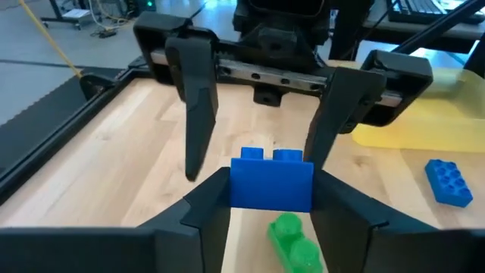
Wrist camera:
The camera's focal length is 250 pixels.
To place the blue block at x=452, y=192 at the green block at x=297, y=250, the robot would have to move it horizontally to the left in the image.
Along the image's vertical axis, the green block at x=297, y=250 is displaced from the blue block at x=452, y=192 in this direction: down.
